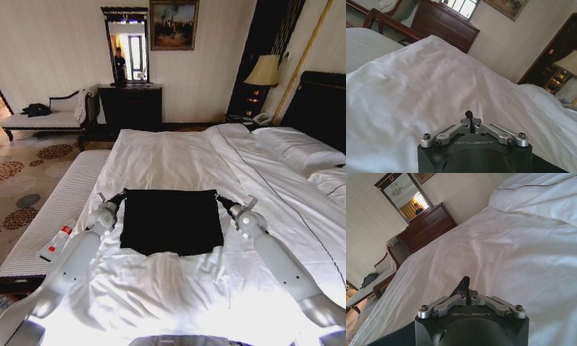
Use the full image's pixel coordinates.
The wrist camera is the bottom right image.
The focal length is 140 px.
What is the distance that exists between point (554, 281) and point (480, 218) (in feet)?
2.794

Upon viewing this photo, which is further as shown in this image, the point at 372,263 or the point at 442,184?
the point at 372,263

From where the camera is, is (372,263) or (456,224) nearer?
(456,224)

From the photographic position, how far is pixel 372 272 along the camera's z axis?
3.677 m

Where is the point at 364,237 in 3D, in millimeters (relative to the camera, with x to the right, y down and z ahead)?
(-2246, -556, 3301)

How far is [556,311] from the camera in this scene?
9.67 inches

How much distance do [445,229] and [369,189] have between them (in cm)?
181.6

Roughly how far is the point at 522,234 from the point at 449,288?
323 mm

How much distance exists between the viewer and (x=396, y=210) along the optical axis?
306.4 cm

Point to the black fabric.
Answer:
(462, 281)

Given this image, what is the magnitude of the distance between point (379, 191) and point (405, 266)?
2.562 m

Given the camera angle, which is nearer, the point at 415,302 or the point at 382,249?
the point at 415,302

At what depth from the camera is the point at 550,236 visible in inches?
16.05

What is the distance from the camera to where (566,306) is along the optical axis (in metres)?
0.243

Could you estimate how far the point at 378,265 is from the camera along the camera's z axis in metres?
3.477

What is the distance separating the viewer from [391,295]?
825 mm

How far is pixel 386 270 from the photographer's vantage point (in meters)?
3.371

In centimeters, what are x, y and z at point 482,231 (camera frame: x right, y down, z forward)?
(11.8, -15.1, 73.6)
